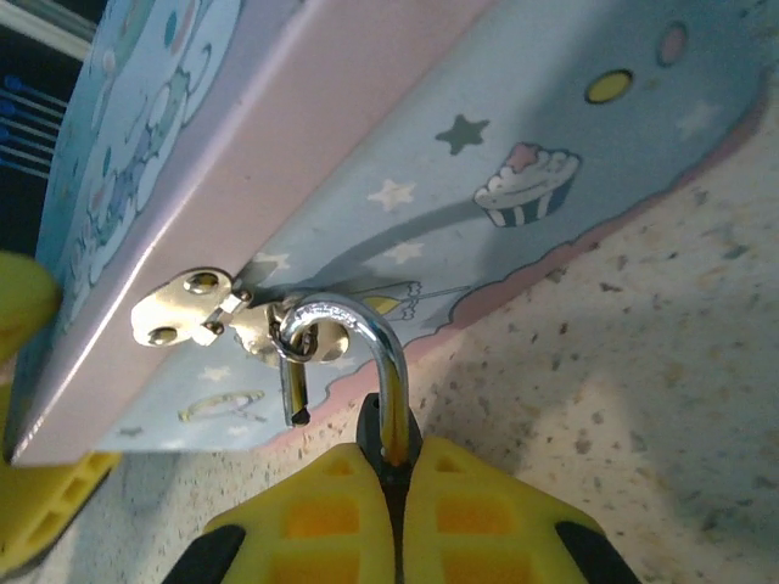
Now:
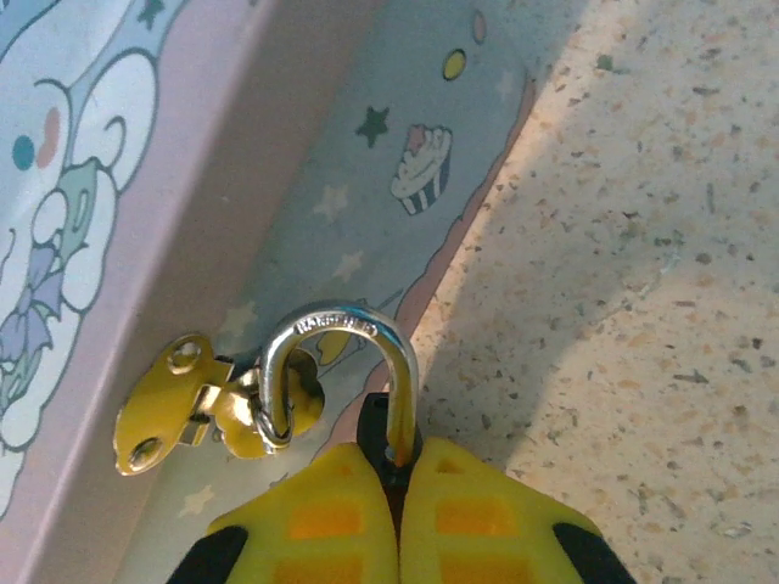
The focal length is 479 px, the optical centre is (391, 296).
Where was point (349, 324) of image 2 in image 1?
moved
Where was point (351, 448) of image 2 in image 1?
on the gripper
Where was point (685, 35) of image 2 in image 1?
out of view
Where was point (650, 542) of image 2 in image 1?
out of view
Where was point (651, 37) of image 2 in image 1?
out of view
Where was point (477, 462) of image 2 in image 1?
on the gripper
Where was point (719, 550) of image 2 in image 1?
out of view
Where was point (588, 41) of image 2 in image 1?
out of view
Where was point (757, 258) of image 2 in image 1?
out of view
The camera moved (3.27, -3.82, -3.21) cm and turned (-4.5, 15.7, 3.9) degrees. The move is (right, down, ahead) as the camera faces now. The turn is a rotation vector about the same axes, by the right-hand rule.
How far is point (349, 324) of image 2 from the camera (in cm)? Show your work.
In image 1: it moved, so can't triangulate
Depth by eye ≈ 8.3 cm
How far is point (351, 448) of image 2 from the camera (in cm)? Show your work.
In image 1: it moves with the camera, so can't triangulate
Depth by eye ≈ 8.9 cm
